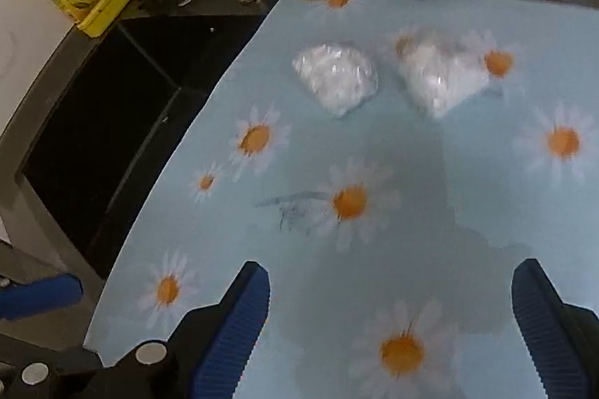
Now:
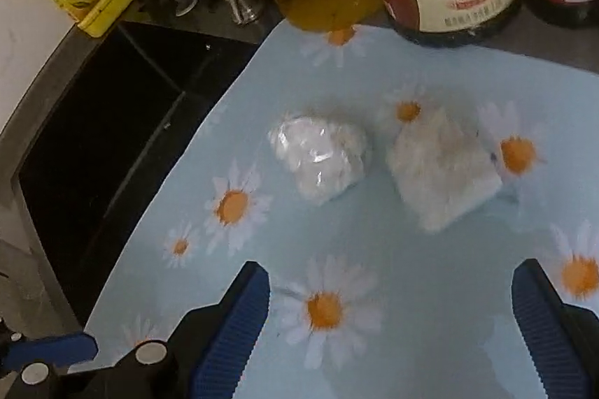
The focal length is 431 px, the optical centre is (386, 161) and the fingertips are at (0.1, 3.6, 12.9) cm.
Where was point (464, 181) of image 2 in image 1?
[461, 72]
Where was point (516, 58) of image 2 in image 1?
out of view
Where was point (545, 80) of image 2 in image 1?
[515, 13]
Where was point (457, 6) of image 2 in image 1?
out of view
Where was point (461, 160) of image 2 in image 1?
[457, 57]
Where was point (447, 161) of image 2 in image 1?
[446, 58]
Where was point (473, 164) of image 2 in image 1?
[467, 60]
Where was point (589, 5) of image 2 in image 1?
out of view
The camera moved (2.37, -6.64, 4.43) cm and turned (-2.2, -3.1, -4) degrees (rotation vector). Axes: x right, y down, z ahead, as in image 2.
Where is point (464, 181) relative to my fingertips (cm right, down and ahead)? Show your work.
Match in image 1: (461, 72)
Lens distortion: small
Corrected for the turn = (461, 72) rotated by (2.2, 3.1, 4) degrees = (493, 60)
Parallax in y = 60 − 181 = -121 px
Pixels from centre = 60 − 161 = -101 px
Depth = (focal length × move down − pixels from centre × move ahead) ÷ parallax = (431 × (-6.64) − (-101) × 4.43) ÷ (-121) = (-2861.84 − (-447.43)) ÷ (-121) = -2414.41 ÷ (-121) = 20.0 cm
Right of the camera = (x − centre x) × depth ÷ focal length = (464 − 386) × 20.0 ÷ 431 = 3.6 cm
Down from the camera = (y − centre y) × depth ÷ focal length = (181 − 161) × 20.0 ÷ 431 = 0.9 cm
From the fingertips = (right, down, depth) − fingertips = (3.6, 0.9, 20.0) − (0.1, 3.6, 12.9) = (3.5, -2.7, 7.1) cm
Between the fingers? no
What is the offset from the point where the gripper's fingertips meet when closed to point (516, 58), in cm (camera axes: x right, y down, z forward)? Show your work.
Match in image 1: out of view, so can't triangulate
Estimated depth ≈ 25.8 cm
Right of the camera ≈ 8.2 cm
Down from the camera ≈ -6.6 cm
From the fingertips = (right, down, depth) − fingertips = (8.2, -6.6, 25.8) − (0.1, 3.6, 12.9) = (8.1, -10.2, 12.9) cm
Between the fingers? no
